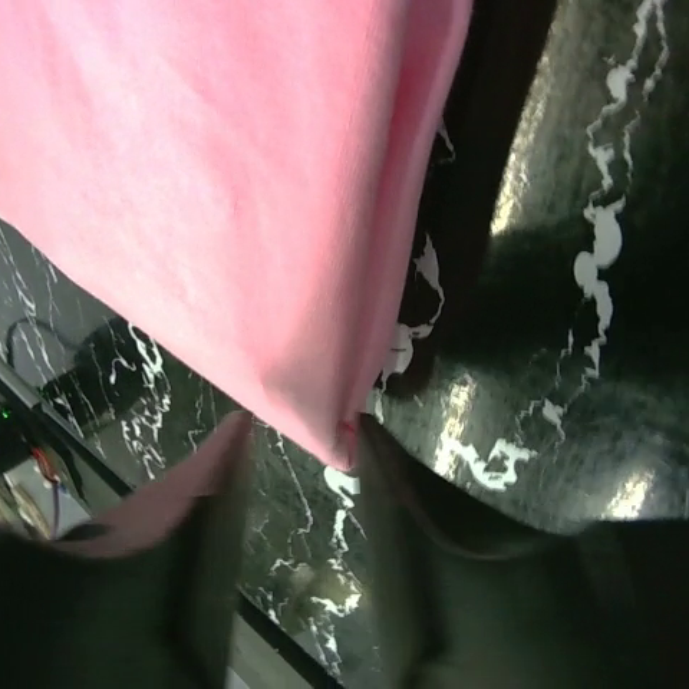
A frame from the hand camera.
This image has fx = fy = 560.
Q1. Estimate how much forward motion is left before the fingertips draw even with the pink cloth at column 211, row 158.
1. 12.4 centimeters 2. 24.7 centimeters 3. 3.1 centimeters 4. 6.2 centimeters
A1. 3

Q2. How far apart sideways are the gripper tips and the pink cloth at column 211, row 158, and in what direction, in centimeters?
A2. 2.0 centimeters to the left.

